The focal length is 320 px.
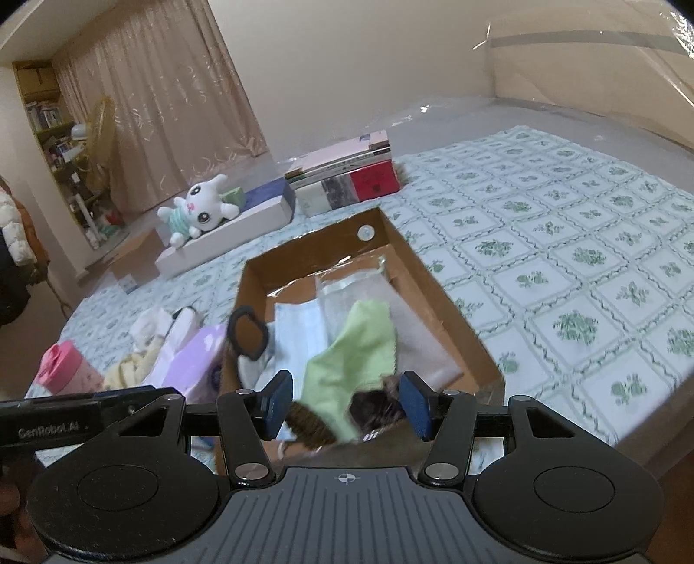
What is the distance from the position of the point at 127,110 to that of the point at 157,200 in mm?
767

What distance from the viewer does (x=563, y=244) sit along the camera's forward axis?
36.4 centimetres

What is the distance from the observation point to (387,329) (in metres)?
0.301

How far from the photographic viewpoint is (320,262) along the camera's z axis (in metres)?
0.484

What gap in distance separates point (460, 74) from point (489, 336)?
62.30 inches

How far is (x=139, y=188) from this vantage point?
1992 millimetres

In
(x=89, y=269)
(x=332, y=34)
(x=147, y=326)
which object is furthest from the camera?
(x=89, y=269)

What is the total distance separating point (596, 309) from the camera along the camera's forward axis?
0.270 m

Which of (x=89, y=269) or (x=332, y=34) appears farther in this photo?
(x=89, y=269)

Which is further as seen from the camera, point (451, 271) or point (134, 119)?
point (134, 119)

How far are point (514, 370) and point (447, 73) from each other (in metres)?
1.593

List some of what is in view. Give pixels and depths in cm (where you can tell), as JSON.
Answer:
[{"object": "green cloth", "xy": [351, 352], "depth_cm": 27.7}, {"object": "flat white box", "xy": [225, 243], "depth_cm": 69.6}, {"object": "black hair tie", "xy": [247, 332]}, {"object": "light-blue face mask pack", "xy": [299, 338], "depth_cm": 36.1}, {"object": "clear plastic bag", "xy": [368, 293]}, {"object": "white plush toy", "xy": [195, 210], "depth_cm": 66.2}]

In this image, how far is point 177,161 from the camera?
1.944 meters

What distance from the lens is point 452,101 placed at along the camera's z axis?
134.4 cm

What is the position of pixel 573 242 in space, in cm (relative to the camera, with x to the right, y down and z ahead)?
(31.1, -7.9, 35.9)

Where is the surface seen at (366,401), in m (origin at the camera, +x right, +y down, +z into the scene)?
(0.015, 0.075, 0.232)

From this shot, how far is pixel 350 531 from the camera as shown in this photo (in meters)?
0.040

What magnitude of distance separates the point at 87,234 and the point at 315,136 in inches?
65.43
